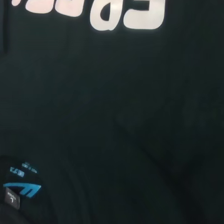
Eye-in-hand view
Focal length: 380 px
What distance separates the label near column 22, row 189 from the camera? (in metres)
0.306 metres
What's the distance from my viewpoint to the spot at column 49, row 152? (in metres)
0.300 metres
What's the depth to the spot at column 121, row 88? (in metres)
0.274 metres
what depth is the spot at column 109, row 132 at
(in metres)
0.271 metres
distance camera the spot at column 91, row 162
(in metres)
0.275 metres
Could you estimate how far the spot at column 59, row 119 is from the camera? (in metres)
0.303 metres
Check whether the distance from the camera to the spot at column 83, row 114 is below 0.19 metres. (Y/N)
N
